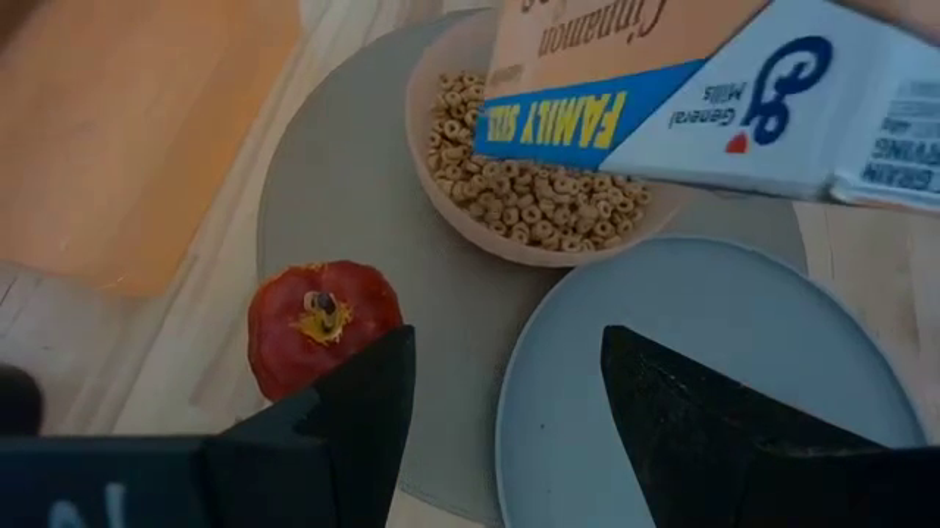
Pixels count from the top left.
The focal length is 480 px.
### Determine whether the box at pixel 749,96 is within 120 mm of the end-effector fingertips.
yep

